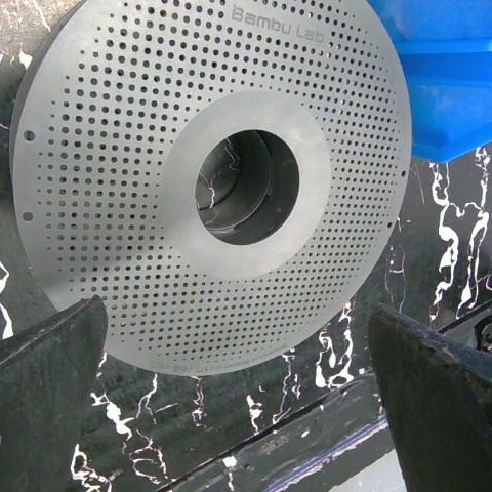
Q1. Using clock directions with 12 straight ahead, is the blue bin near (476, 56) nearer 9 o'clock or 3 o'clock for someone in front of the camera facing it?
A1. 9 o'clock

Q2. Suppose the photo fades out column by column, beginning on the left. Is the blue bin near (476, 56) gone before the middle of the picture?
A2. No

